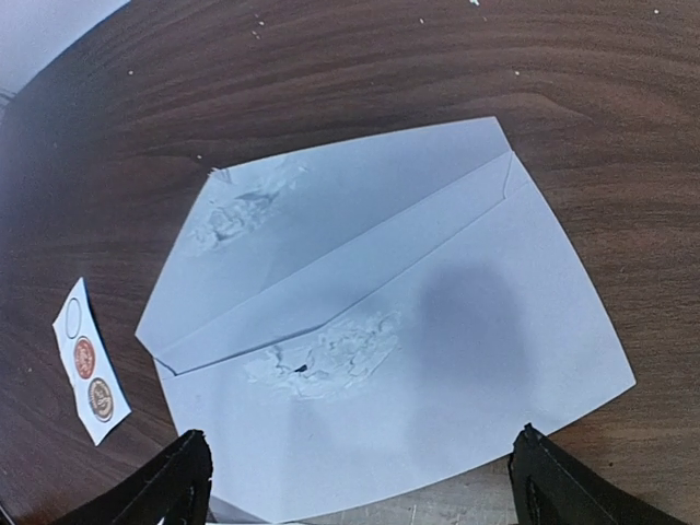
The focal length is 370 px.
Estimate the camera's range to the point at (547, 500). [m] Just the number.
0.074
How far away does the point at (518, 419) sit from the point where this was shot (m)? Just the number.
0.130
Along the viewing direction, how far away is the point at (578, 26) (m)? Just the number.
0.140
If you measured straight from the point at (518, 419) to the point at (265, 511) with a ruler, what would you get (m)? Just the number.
0.135
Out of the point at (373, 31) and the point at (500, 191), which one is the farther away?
point at (373, 31)
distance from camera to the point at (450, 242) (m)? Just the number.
0.150
